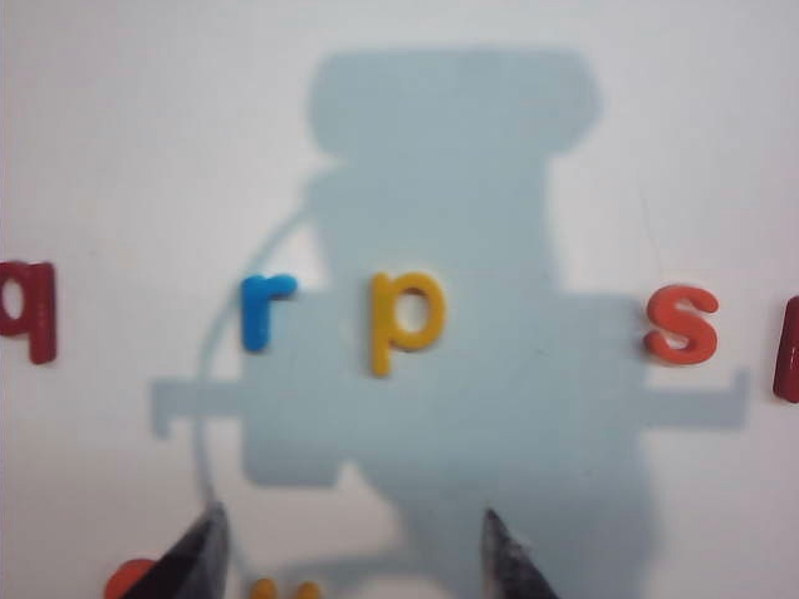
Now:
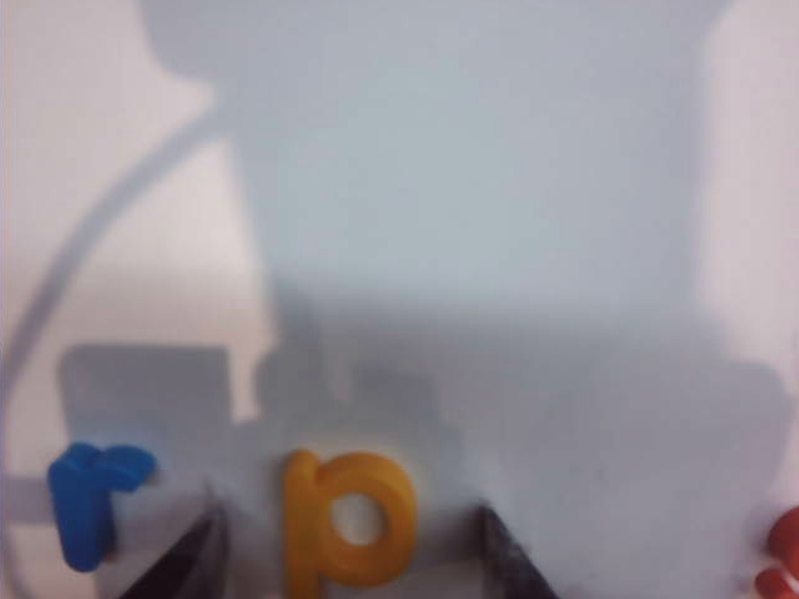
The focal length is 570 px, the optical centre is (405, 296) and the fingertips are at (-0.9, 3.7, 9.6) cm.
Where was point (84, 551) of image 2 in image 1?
[255, 334]
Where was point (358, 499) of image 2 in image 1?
[413, 299]
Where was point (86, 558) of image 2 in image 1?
[255, 339]
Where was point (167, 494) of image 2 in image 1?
[301, 305]
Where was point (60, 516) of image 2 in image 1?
[244, 311]
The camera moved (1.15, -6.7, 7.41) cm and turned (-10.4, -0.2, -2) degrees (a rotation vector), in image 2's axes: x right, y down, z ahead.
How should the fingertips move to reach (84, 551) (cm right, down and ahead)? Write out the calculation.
Match in image 1: (255, 334)
Lens distortion: small
Without the rotation = (255, 334) rotated by (10.4, 0.2, 2) degrees = (257, 225)
Parallax in y = 225 − 551 = -326 px
Pixels from centre = 225 − 296 = -71 px
Depth = (focal length × move down − pixels from centre × move ahead) / parallax = (570 × (-6.7) − (-71) × 7.41) / (-326) = (-3819 − (-526.11)) / (-326) = -3292.89 / (-326) = 10.1 cm
Right of the camera = (x − centre x) × depth / focal length = (84 − 405) × 10.1 / 570 = -5.7 cm
Down from the camera = (y − centre y) × depth / focal length = (551 − 296) × 10.1 / 570 = 4.5 cm
From the fingertips = (right, down, depth) − fingertips = (-5.7, 4.5, 10.1) − (-0.9, 3.7, 9.6) = (-4.8, 0.8, 0.5) cm
Would the fingertips close on that exact spot? maybe
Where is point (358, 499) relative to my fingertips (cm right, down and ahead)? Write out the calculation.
Match in image 1: (413, 299)
Lens distortion: small
Without the rotation = (413, 299) rotated by (10.4, 0.2, 2) degrees = (417, 195)
Parallax in y = 195 − 499 = -304 px
Pixels from centre = 195 − 296 = -101 px
Depth = (focal length × move down − pixels from centre × move ahead) / parallax = (570 × (-6.7) − (-101) × 7.41) / (-304) = (-3819 − (-748.41)) / (-304) = -3070.59 / (-304) = 10.1 cm
Right of the camera = (x − centre x) × depth / focal length = (358 − 405) × 10.1 / 570 = -0.8 cm
Down from the camera = (y − centre y) × depth / focal length = (499 − 296) × 10.1 / 570 = 3.6 cm
From the fingertips = (right, down, depth) − fingertips = (-0.8, 3.6, 10.1) − (-0.9, 3.7, 9.6) = (0.1, -0.1, 0.5) cm
Would the fingertips close on that exact spot? maybe
